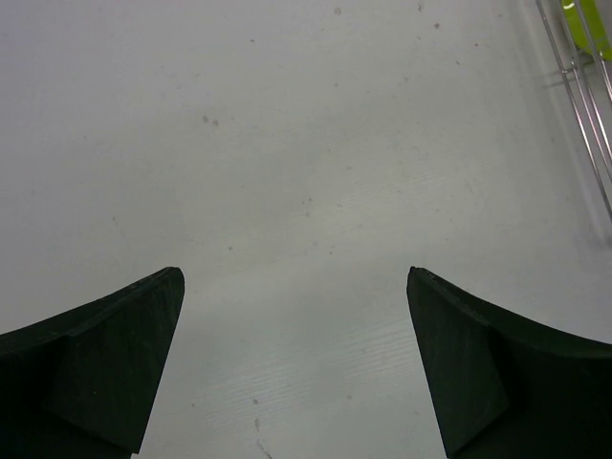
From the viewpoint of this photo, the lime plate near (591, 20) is 37.6 cm away.
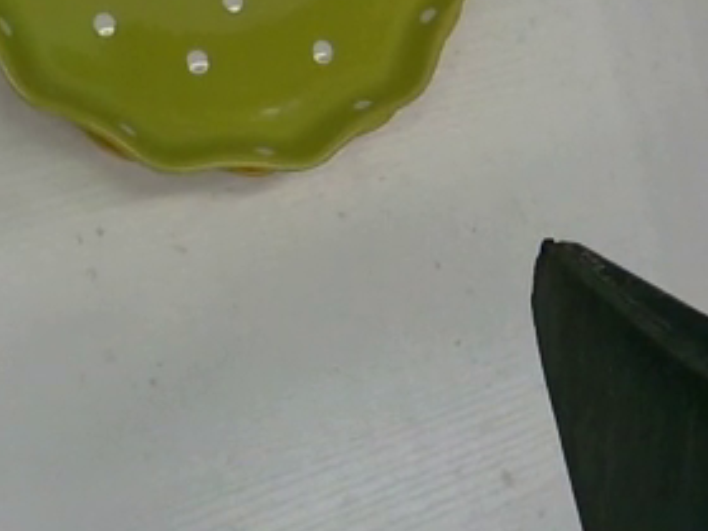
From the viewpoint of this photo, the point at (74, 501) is 35.1 cm away.
